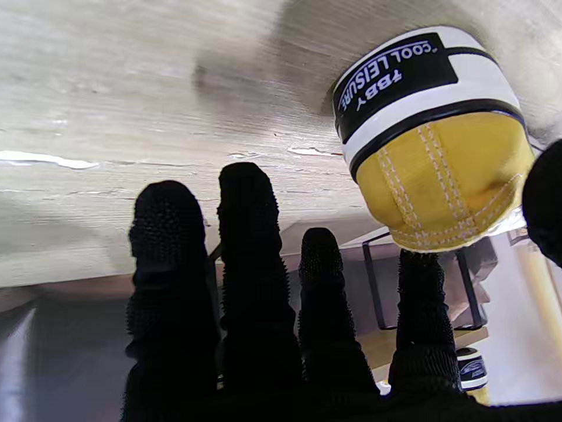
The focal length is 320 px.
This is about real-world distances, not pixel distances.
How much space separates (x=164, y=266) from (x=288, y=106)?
7.6 centimetres

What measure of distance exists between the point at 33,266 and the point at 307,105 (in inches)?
12.06

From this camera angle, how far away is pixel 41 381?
38.2 cm

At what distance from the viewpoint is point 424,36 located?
0.10 metres

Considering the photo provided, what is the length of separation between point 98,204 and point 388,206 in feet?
0.55

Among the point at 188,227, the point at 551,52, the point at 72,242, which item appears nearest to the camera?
the point at 188,227

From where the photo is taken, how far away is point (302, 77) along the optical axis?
0.366ft

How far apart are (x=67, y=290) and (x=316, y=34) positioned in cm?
45.2

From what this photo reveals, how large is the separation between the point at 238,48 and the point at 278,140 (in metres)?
0.06

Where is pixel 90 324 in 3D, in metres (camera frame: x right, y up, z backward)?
(-0.231, -0.139, -0.422)

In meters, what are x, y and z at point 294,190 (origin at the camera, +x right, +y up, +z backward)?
(0.011, 0.015, -0.226)

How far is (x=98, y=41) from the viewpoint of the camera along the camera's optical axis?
3.49 inches

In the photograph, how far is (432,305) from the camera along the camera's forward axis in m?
0.12

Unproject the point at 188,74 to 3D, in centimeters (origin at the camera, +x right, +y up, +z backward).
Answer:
(-2.8, 4.3, -10.4)

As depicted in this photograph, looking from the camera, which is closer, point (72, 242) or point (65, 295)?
point (72, 242)

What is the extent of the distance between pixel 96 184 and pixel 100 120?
5.9 cm

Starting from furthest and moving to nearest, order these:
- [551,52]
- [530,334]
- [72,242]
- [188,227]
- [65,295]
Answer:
[530,334], [65,295], [72,242], [551,52], [188,227]

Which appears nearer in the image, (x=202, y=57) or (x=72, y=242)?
(x=202, y=57)

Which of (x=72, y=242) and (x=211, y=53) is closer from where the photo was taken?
(x=211, y=53)

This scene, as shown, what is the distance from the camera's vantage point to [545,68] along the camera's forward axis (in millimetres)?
124

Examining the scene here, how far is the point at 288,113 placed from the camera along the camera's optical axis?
0.436ft

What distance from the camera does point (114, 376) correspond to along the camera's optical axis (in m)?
0.41

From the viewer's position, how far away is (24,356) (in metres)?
0.38
